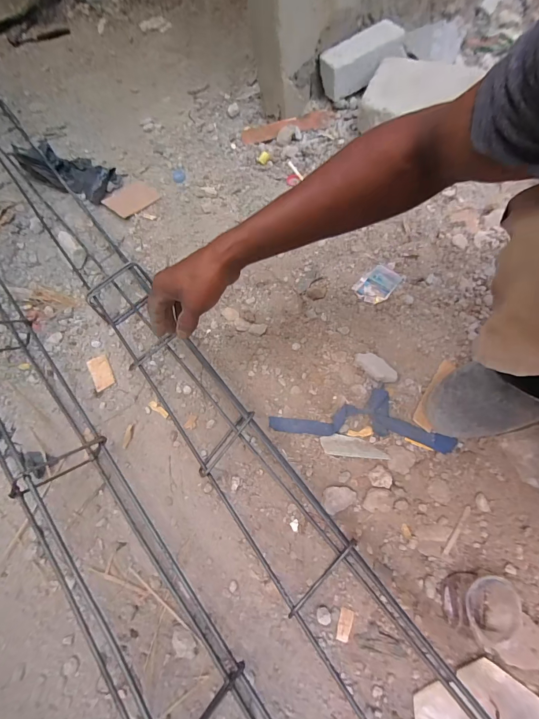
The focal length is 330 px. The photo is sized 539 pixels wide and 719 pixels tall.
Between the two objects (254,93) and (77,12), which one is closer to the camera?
(254,93)

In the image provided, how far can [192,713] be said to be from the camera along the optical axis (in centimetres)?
40.2

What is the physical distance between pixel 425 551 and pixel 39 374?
2.283 feet

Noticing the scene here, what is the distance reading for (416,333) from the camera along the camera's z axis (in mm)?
578

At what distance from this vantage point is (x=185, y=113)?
92.9 centimetres

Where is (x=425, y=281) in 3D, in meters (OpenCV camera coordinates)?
(0.295, -0.145, 0.619)

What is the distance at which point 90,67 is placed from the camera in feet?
3.534

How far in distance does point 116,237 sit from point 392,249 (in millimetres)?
596

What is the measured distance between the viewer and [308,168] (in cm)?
79.2

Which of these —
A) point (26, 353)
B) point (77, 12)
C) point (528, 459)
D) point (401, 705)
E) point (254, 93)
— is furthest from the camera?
point (77, 12)

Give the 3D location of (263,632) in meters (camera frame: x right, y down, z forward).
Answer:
(-0.007, 0.351, 0.426)

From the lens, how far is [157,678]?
0.418 m

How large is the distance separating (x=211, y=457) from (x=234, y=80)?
1.075 m

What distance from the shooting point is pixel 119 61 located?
1.091 m

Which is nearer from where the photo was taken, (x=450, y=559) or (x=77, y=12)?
(x=450, y=559)

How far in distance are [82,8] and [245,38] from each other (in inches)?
24.91

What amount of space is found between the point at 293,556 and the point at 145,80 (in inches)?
52.37

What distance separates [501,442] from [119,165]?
1.012 meters

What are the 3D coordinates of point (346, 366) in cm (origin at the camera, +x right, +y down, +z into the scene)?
(13.3, 1.3, 56.8)

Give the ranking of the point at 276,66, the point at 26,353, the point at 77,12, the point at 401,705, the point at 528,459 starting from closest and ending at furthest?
the point at 401,705 → the point at 528,459 → the point at 26,353 → the point at 276,66 → the point at 77,12

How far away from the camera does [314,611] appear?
431 millimetres

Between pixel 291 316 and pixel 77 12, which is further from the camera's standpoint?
pixel 77 12

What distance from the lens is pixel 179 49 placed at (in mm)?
1109
